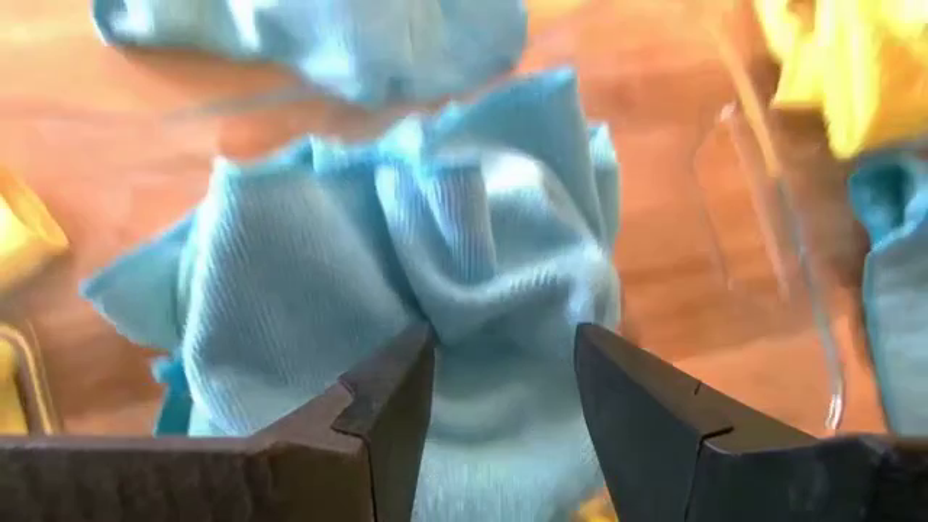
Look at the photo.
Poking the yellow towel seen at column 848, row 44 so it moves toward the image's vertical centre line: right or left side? right
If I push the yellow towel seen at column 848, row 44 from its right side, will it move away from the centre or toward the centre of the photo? toward the centre
